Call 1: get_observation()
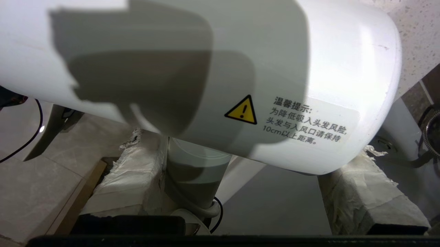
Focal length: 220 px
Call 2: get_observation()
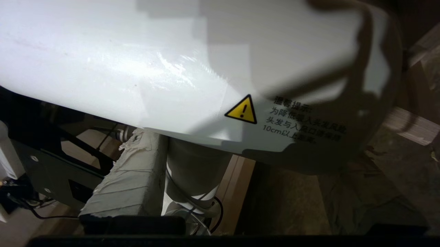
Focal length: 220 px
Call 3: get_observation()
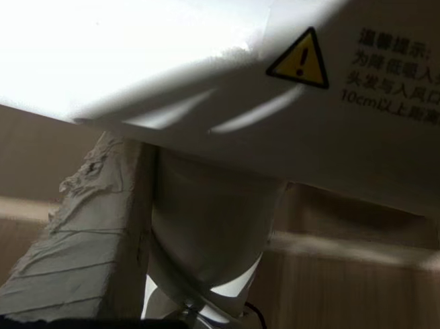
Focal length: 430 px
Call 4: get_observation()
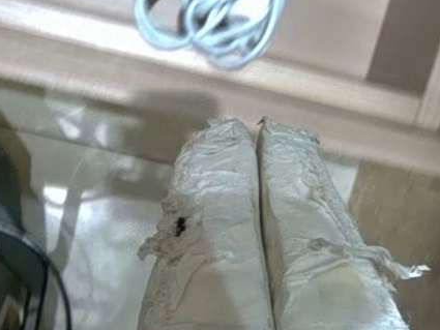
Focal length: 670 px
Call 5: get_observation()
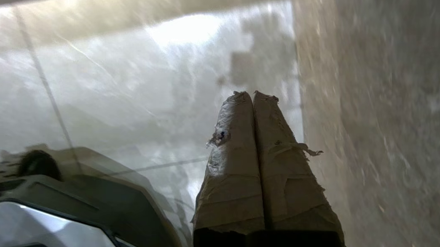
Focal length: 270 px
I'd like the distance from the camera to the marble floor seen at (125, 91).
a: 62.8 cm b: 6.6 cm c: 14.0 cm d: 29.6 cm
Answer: a
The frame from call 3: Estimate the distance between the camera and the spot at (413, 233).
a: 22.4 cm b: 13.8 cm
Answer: a
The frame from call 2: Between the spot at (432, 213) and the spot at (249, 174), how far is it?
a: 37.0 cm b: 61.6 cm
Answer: b
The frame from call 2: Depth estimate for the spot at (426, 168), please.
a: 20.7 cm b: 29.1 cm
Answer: b
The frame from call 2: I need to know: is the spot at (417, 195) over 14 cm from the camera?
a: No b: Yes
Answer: b
